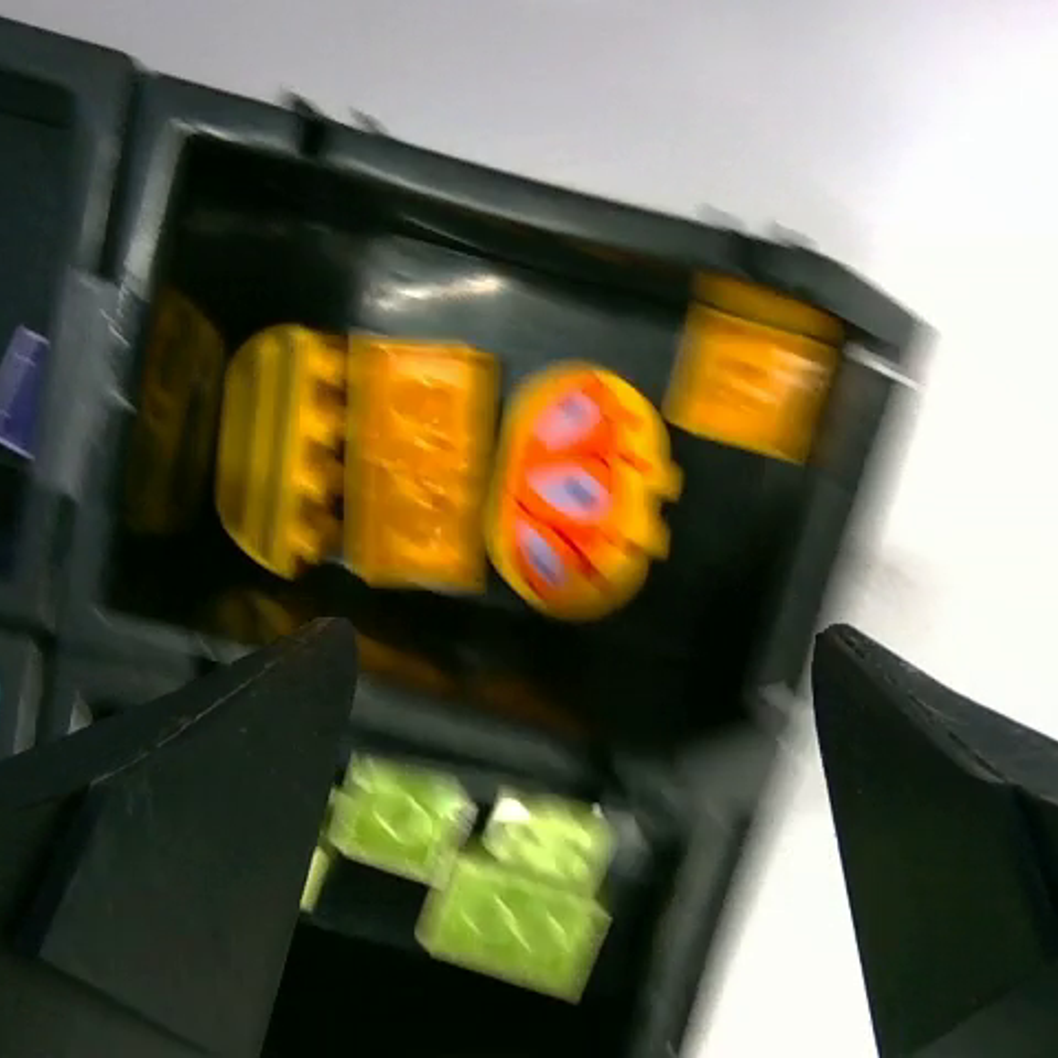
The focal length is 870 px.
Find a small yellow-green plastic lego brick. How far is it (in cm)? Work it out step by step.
Pixel: (521, 931)
Opposite edges: (431, 895), (595, 960)
Size in the image = √((595 − 431)² + (960 − 895)²) = 176 px
True size ≈ 5.3 cm
Depth = focal length × true size / size in the image = 870 × 5.3 / 176 = 26.2 cm
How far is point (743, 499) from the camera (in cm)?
25.1
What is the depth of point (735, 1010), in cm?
28.6
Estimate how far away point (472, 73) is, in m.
0.232
